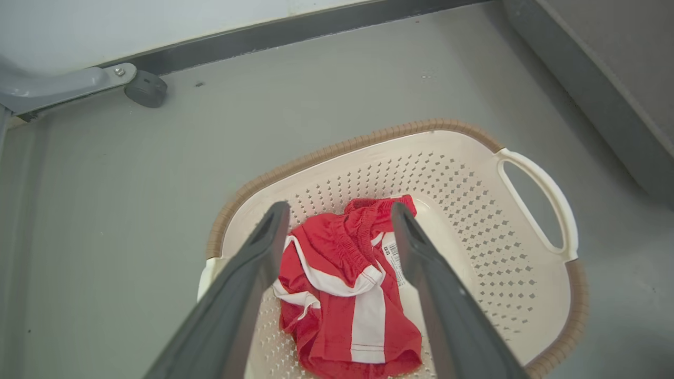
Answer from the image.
depth order the clothing seen at 342,295 vs the point at 215,129 - farther = point at 215,129
proximity winner the basket seen at 489,237 vs the point at 122,202 = basket seen at 489,237
range delta the point at 409,46 minus the point at 165,243 (centimetres) = 13
camera-to-point at 575,239 distance (centimetres) = 20
depth to the point at 586,207 (centimetres) = 41
the point at 530,198 depth from viewpoint (centimetres) = 41
